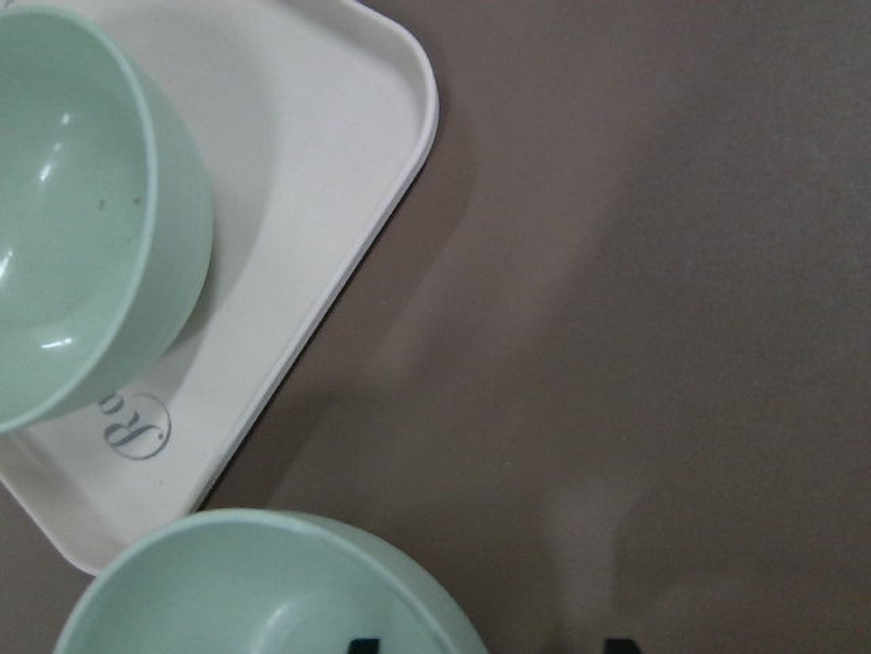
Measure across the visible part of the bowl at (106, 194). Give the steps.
Physical span ≈ 10.6 cm
Opposite edges: (106, 36), (106, 395)
Span in the image = 395 − 36 = 359 px
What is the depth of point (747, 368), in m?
0.170
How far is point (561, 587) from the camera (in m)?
0.180
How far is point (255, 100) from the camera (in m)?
0.231
